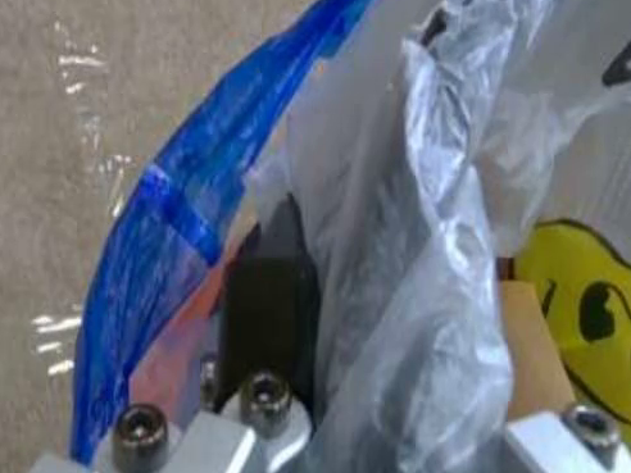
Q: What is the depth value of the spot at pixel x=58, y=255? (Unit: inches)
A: 17.4 inches
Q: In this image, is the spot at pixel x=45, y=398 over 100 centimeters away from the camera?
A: Nope
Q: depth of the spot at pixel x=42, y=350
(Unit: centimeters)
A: 41.5 centimeters
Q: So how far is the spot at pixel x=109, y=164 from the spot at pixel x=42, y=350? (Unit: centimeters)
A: 12.8 centimeters
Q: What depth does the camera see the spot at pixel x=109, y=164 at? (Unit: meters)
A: 0.489 meters
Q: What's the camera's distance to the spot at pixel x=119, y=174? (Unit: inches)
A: 19.3 inches
